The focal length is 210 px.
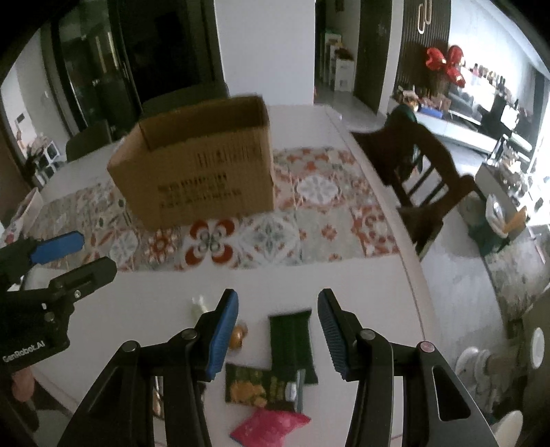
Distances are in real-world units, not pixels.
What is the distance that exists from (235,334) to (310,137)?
45.4cm

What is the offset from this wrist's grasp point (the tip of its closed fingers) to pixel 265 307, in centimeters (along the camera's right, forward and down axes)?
(-1.7, 12.2, 5.0)

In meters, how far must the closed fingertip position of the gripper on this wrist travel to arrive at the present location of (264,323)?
0.13

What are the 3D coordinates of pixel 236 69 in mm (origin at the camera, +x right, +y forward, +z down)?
(-266, 1014, -1058)

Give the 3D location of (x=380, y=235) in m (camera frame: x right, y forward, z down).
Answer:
(0.160, 0.305, -0.003)

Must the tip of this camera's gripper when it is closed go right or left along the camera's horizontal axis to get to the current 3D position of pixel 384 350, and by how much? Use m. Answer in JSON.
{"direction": "right", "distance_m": 0.038}

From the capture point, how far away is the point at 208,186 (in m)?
0.27

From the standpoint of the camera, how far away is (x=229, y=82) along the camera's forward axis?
1.08 m

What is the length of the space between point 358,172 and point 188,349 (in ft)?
1.36

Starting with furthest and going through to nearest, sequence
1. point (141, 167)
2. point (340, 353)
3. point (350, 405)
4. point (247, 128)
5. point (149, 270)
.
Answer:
point (247, 128)
point (149, 270)
point (141, 167)
point (350, 405)
point (340, 353)

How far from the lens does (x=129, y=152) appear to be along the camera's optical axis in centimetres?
26.0

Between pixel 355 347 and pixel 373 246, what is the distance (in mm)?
251

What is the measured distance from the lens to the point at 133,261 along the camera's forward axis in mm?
294

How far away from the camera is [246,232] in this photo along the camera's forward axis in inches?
12.50

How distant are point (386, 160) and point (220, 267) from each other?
60.0cm

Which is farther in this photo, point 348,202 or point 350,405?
point 348,202

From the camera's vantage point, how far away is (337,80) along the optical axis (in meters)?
2.61

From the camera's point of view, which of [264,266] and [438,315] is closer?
[264,266]

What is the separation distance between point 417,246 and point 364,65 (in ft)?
10.26

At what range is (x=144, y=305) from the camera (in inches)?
9.91

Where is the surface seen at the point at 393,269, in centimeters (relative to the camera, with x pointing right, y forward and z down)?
(16.6, 27.1, 4.6)

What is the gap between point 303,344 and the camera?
0.21 meters

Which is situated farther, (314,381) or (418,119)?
(418,119)

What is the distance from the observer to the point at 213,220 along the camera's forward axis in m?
0.34

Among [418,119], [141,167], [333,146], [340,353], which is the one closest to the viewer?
[340,353]

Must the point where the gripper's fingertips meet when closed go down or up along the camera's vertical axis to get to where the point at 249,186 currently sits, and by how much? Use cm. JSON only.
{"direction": "up", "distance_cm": 10.6}

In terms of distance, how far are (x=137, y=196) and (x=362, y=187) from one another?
381mm
